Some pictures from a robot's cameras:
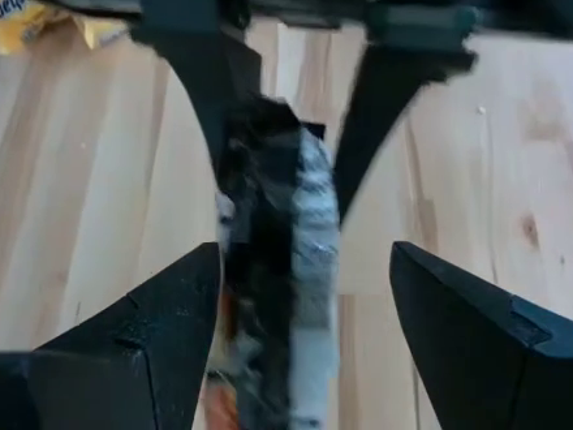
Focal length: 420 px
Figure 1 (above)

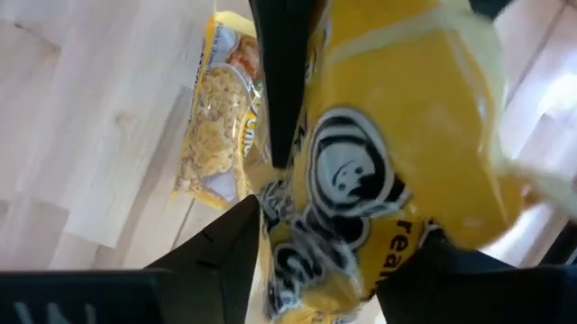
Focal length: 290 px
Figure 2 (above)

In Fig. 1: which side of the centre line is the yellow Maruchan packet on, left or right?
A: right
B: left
B: left
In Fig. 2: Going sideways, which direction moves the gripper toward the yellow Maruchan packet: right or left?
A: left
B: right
B: right
